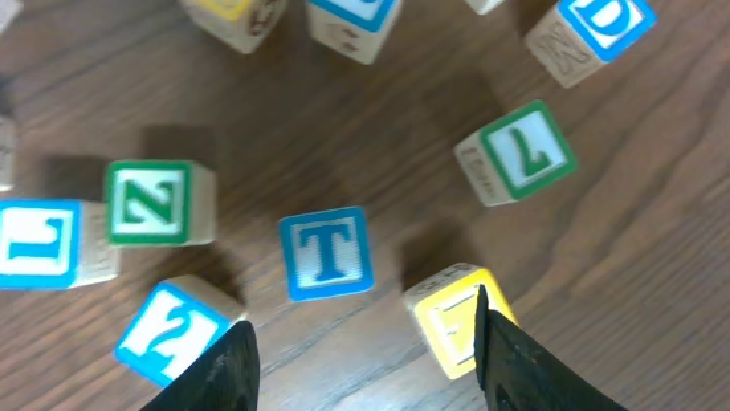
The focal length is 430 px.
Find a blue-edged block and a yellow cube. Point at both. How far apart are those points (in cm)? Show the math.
Blue-edged block: pixel (323, 236), depth ≈ 15.2 cm
Yellow cube: pixel (440, 300), depth ≈ 15.2 cm
Offset across the image ≈ 4.7 cm
Depth offset = 15.2 - 15.2 = 0.0 cm
Straight-line distance = sqrt(offset across the image^2 + depth offset^2) = sqrt(4.7^2 + 0.0^2) = 4.7 cm
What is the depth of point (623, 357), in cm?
18.5
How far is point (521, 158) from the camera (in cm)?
15.8
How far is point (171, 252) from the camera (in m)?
0.178
